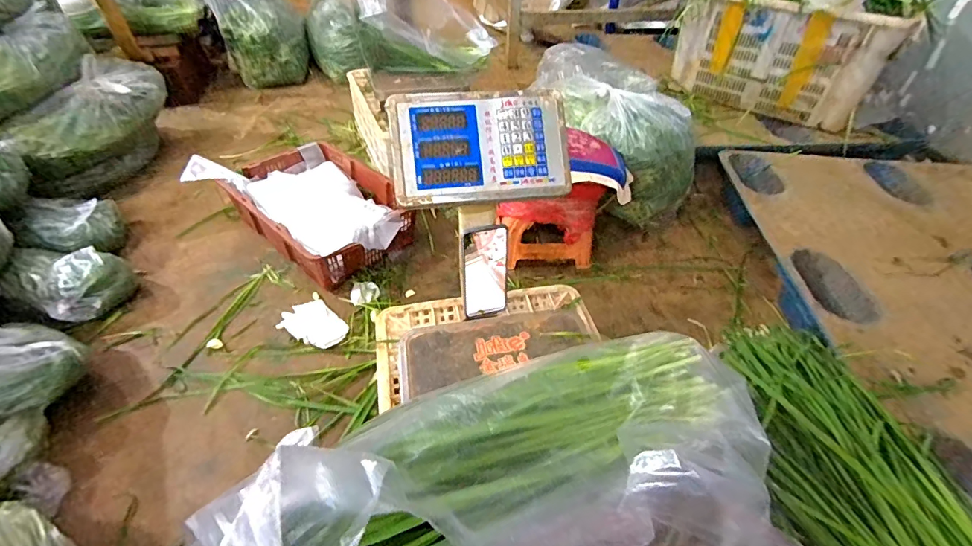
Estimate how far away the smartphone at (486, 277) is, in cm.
74.6
